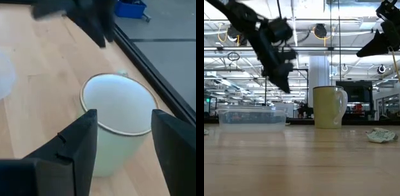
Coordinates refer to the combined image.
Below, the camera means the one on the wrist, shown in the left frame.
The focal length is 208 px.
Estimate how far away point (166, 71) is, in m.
2.14
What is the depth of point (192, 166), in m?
0.07
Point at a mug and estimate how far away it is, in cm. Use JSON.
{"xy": [115, 116], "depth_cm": 21.5}
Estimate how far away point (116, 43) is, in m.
0.57
